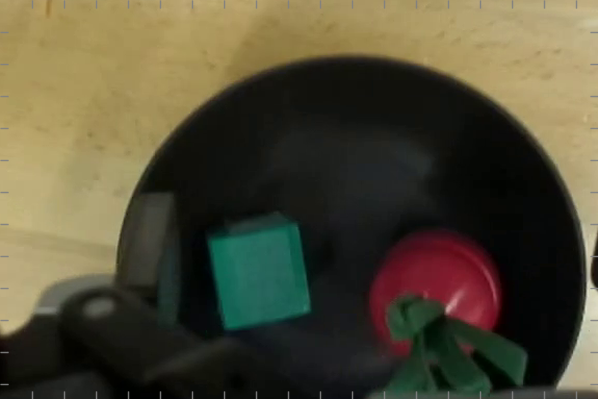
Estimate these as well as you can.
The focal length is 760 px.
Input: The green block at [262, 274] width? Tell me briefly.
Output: My estimate is 39 mm.
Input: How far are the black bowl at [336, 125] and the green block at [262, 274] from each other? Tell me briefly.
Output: About 71 mm, straight-line.
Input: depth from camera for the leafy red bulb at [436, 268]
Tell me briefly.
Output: It's about 296 mm away.
